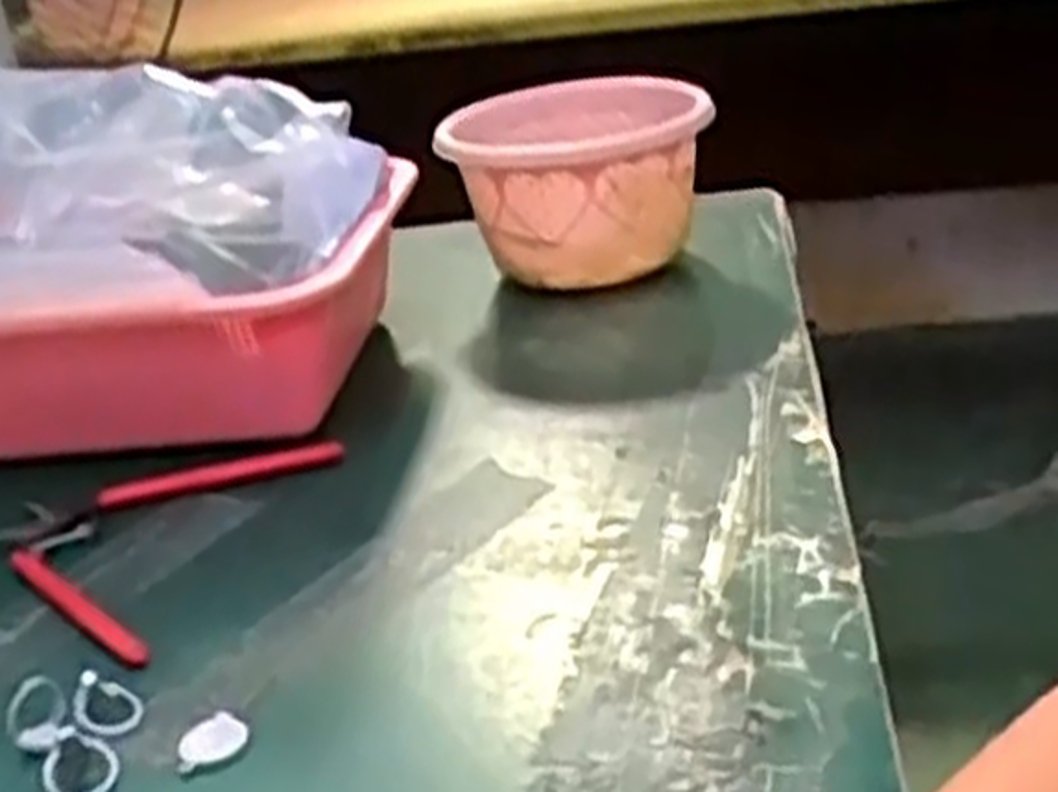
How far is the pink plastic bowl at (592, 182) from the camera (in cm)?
79.2
